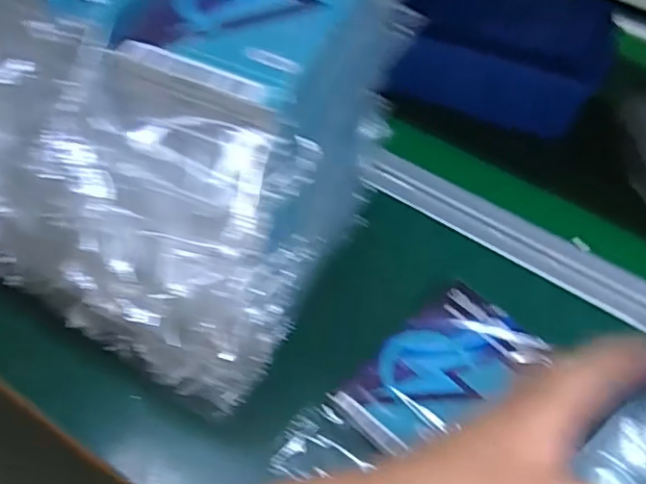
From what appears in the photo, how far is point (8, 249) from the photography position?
32.3cm

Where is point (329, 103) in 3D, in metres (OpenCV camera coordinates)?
(0.001, -0.061, 0.279)

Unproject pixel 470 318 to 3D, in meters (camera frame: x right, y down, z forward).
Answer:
(0.099, 0.056, 0.405)

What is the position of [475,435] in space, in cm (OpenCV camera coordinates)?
(5.9, 7.7, 22.5)

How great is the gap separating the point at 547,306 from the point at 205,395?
0.866 feet

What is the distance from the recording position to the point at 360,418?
0.354 metres

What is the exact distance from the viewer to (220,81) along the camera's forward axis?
24.2 centimetres

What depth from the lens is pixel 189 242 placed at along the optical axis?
260mm

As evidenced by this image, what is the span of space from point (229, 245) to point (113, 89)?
0.266 ft

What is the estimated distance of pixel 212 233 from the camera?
261 mm

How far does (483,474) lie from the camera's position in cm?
21.3

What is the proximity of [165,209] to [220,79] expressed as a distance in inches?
2.29

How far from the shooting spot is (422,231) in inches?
18.44

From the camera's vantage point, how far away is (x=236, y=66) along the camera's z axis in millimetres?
247

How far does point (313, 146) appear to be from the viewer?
10.54 inches

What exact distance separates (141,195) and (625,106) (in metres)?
0.418
